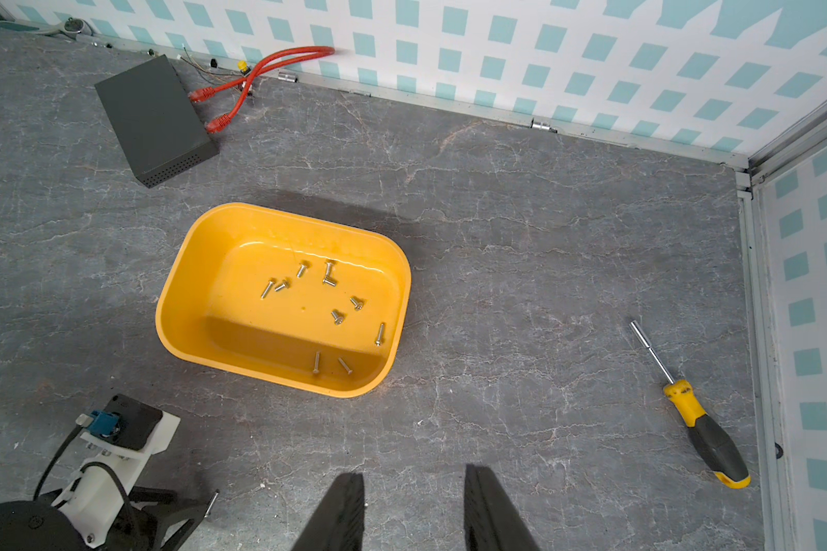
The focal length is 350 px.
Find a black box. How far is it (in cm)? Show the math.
Pixel: (164, 139)
Opposite edges: (118, 138), (190, 101)
Apparent size = √((190 - 118)² + (138 - 101)²) = 81 px
Actual size ≈ 10.0 cm
Distance = focal length · actual size / apparent size = 350 · 10.0 / 81 = 43.2 cm
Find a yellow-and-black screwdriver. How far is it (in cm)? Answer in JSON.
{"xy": [710, 438], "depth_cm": 36.7}
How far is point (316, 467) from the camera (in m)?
0.373
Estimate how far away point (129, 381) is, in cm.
39.3
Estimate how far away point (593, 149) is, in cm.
49.7
